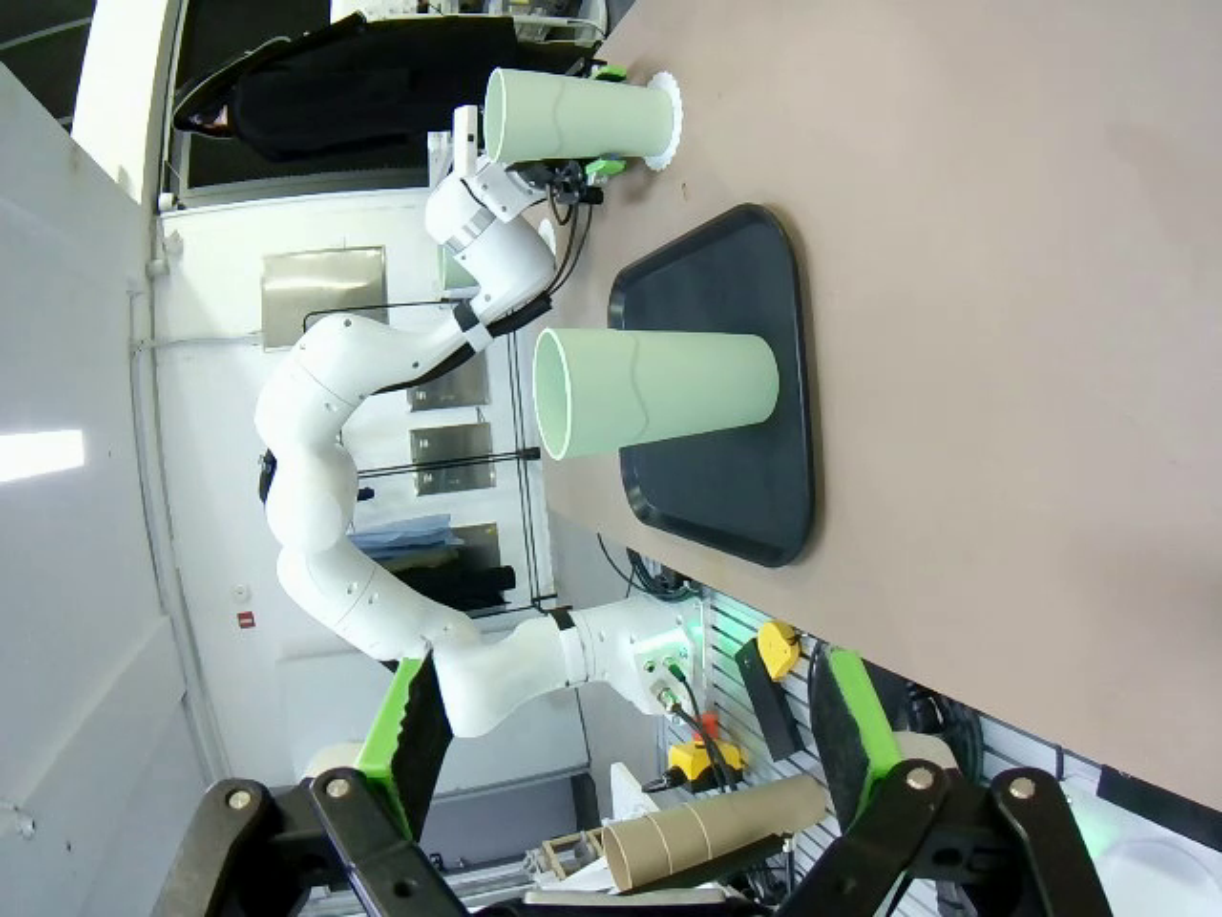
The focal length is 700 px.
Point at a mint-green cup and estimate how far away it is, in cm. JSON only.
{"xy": [613, 390], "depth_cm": 42.6}
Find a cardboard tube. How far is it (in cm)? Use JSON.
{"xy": [659, 845], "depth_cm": 64.8}
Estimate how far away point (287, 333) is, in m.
3.774
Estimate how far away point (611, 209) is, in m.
0.730
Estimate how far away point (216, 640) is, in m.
3.666
